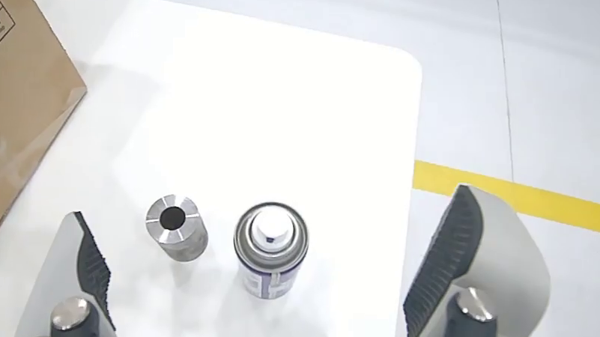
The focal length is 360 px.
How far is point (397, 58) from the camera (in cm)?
39.7
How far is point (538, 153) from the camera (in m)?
1.09
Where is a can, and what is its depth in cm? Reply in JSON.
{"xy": [271, 240], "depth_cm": 21.3}
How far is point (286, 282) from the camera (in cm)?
24.9
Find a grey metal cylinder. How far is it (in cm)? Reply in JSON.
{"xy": [174, 223], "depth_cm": 26.1}
